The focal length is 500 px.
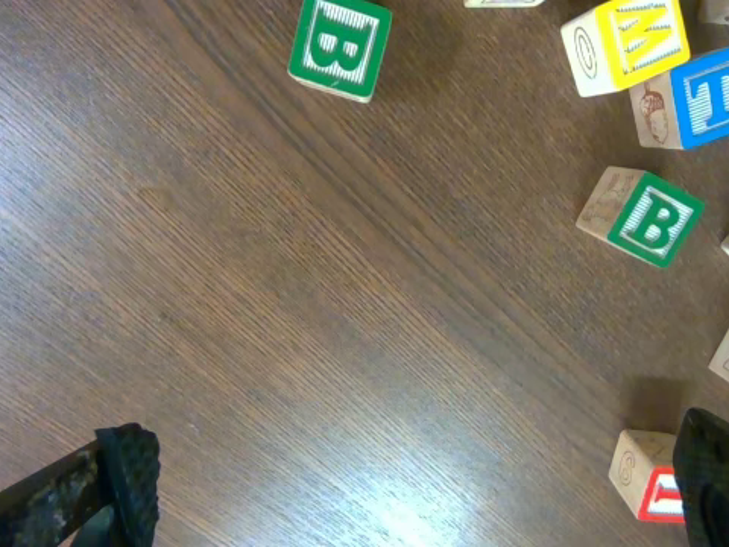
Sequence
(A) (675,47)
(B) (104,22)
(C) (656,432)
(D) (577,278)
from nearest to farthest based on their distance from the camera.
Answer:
(A) (675,47) → (B) (104,22) → (D) (577,278) → (C) (656,432)

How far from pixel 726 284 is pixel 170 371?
268 mm

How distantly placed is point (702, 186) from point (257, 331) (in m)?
0.214

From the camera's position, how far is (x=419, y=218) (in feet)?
0.712

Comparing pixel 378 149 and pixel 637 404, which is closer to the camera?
pixel 378 149

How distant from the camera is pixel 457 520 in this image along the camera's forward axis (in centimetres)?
26.1

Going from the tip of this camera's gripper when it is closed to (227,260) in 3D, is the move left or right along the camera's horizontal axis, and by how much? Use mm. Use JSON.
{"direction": "left", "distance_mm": 67}

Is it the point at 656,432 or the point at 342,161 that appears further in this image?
the point at 656,432

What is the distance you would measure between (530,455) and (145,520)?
210 mm

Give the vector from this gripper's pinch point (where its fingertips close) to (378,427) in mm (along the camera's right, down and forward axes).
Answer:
(1, 43, 151)

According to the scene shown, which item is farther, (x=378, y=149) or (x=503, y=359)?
(x=503, y=359)

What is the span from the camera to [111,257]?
22.4 cm

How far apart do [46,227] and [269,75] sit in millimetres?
116

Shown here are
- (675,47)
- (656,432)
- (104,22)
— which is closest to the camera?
(675,47)

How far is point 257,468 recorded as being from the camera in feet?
0.828

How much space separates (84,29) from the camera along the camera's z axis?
0.199 meters

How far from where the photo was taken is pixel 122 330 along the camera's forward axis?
0.233 metres

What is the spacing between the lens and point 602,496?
256 mm

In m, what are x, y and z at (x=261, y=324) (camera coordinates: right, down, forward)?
(-0.047, 0.023, 0.231)

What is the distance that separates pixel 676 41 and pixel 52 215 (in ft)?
0.840

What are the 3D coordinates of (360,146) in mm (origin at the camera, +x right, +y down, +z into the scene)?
(-1, -53, 209)

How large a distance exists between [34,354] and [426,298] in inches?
7.17

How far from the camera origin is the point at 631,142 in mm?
206

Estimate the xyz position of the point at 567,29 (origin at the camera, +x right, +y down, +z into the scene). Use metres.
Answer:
(0.081, -0.097, 0.189)

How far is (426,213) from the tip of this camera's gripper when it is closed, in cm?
13.7

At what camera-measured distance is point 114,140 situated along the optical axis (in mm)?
210

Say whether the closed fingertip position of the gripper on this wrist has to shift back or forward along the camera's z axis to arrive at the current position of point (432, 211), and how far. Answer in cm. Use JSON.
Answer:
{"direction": "forward", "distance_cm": 12.1}
